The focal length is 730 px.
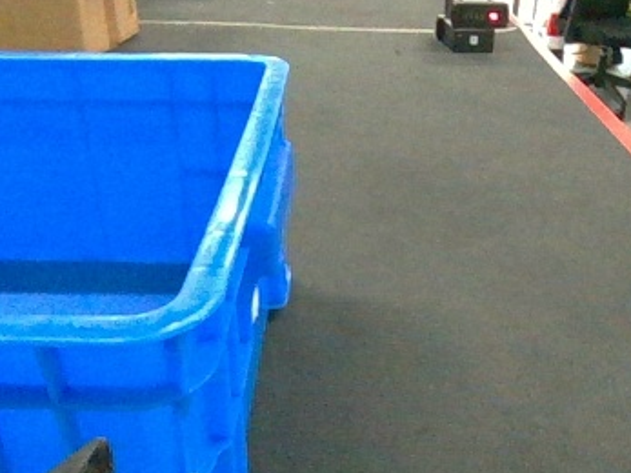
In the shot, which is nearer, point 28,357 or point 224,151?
point 28,357

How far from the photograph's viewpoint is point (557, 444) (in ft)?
1.315

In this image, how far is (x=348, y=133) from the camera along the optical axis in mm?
903

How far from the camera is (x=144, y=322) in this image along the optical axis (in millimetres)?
216

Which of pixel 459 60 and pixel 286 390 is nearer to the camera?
pixel 286 390

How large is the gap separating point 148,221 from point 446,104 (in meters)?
0.579

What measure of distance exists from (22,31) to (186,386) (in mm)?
1073

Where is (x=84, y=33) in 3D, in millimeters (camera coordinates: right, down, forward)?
(-351, -308, 1156)

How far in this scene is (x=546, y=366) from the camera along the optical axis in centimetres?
46.9

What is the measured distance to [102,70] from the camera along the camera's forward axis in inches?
19.15

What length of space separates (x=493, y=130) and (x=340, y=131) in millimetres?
192

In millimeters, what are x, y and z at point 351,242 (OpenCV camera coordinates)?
(32, 6, 635)

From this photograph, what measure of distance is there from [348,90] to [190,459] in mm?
874

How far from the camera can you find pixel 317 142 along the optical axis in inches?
34.48

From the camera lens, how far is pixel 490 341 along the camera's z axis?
1.628ft

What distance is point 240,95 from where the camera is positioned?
489 millimetres

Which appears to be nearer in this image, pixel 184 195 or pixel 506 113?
pixel 184 195

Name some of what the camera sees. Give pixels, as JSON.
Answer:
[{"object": "office chair", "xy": [617, 8]}]
